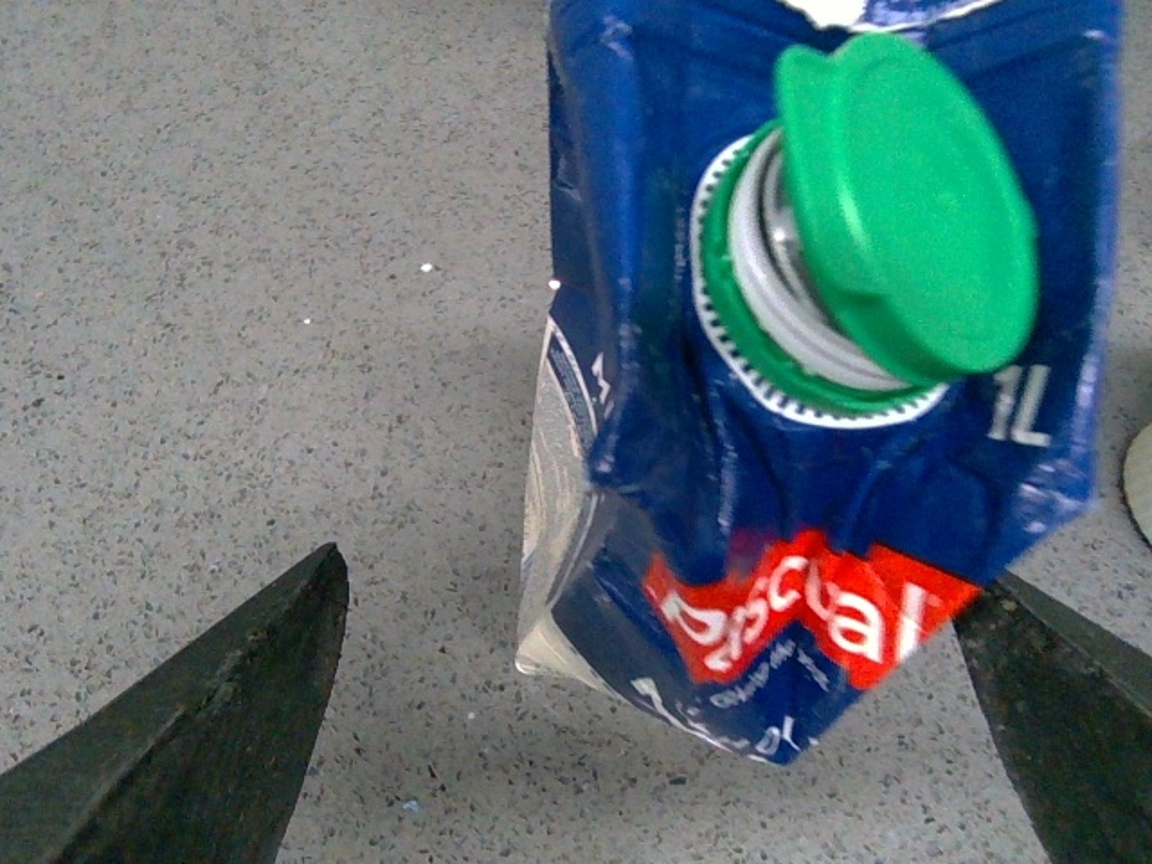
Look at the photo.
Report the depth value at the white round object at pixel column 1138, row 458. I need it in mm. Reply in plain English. In camera coordinates, the white round object at pixel column 1138, row 458 has a depth of 266 millimetres.
